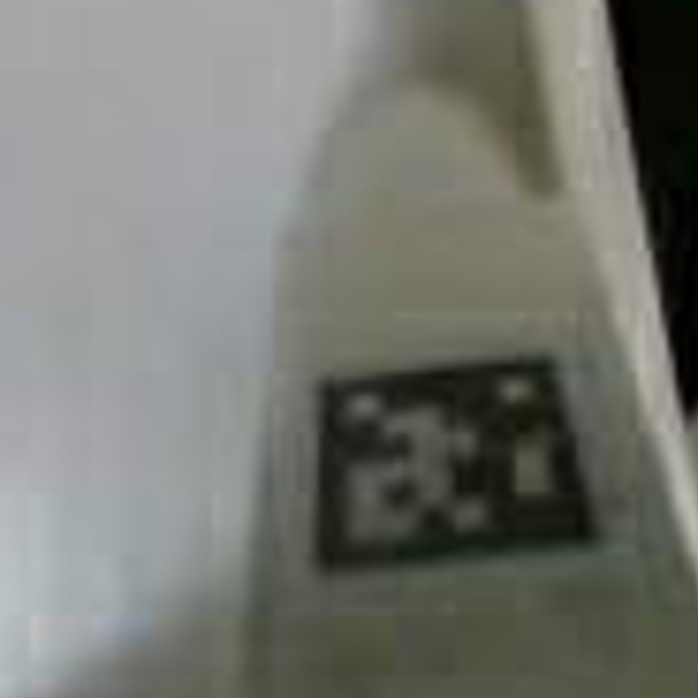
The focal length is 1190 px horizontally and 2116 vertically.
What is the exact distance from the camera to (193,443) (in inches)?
6.06

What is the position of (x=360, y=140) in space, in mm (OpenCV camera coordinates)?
(1, -14, 143)

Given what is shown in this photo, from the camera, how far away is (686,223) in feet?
0.481

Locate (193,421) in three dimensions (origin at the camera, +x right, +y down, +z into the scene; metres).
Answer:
(-0.020, 0.005, 0.153)

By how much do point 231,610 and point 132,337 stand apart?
24 millimetres

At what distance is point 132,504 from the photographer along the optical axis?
0.510 ft

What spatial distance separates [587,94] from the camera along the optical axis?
0.412ft

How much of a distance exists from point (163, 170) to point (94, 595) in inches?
1.33

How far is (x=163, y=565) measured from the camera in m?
0.157

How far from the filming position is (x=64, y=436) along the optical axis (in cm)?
15.4

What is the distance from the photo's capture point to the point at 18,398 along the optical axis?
15.3 cm

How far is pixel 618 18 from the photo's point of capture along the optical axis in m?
0.143

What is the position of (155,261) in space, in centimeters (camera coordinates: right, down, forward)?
(-2.4, -0.6, 14.9)

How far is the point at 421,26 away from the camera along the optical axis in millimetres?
144
